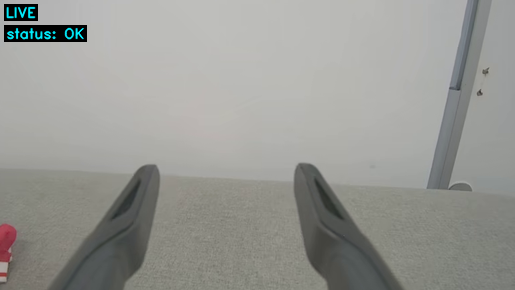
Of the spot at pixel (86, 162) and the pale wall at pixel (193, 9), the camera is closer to the pale wall at pixel (193, 9).
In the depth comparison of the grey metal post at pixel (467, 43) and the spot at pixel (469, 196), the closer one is the spot at pixel (469, 196).
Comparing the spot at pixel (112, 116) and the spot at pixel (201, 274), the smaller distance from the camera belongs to the spot at pixel (201, 274).
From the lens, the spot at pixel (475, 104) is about 25 inches away.
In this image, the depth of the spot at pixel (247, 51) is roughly 22 inches.
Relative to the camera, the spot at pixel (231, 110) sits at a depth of 24 inches.
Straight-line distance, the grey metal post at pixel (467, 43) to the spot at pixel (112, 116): 25 inches.
